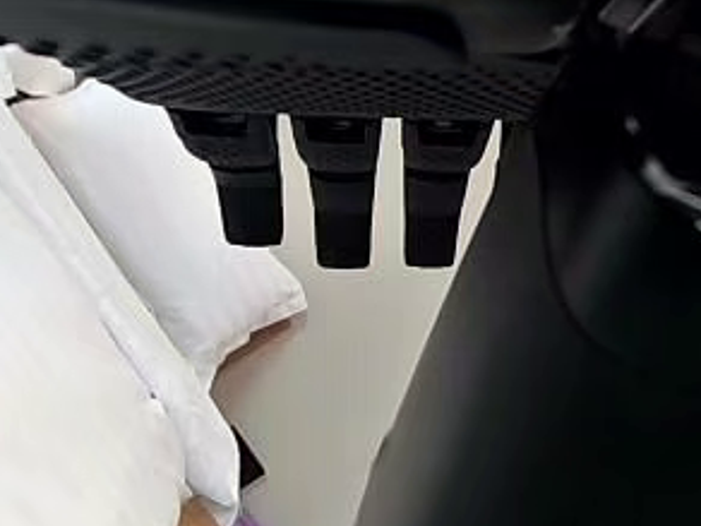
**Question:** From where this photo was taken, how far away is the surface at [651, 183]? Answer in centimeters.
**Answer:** Roughly 6.4 centimeters.

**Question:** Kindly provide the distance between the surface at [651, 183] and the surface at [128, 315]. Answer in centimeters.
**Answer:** Roughly 99.4 centimeters.

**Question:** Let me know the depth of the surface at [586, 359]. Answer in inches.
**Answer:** Roughly 2.8 inches.

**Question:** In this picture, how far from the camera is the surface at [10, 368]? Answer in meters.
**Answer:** Roughly 0.687 meters.

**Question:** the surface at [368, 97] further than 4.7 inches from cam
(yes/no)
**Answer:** No.

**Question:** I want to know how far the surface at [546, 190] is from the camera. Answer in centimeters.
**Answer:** Roughly 7.3 centimeters.

